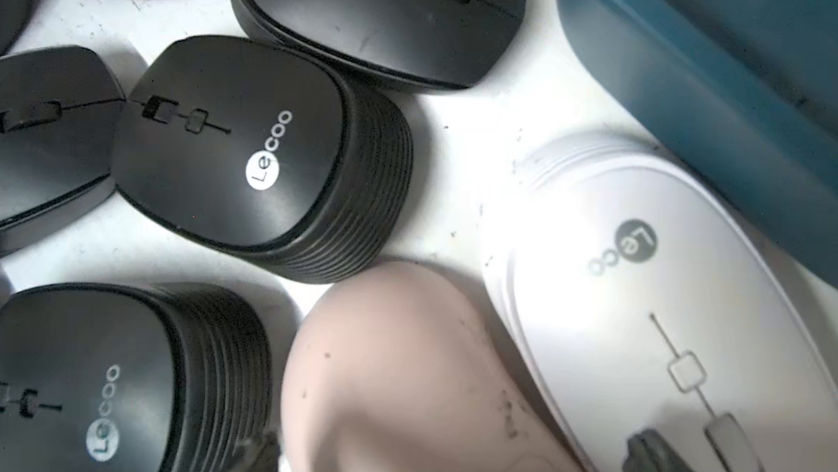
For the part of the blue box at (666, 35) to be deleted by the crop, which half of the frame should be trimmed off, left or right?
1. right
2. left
1
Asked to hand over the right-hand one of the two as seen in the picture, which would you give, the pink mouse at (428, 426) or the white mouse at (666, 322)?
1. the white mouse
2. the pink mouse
1
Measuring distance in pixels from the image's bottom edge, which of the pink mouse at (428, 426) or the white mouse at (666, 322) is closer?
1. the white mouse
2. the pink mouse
2
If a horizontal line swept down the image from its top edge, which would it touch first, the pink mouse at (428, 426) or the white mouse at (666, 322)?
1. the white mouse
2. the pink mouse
1
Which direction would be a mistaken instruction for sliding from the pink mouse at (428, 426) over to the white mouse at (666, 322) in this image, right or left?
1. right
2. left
2
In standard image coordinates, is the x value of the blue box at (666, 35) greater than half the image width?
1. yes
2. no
1
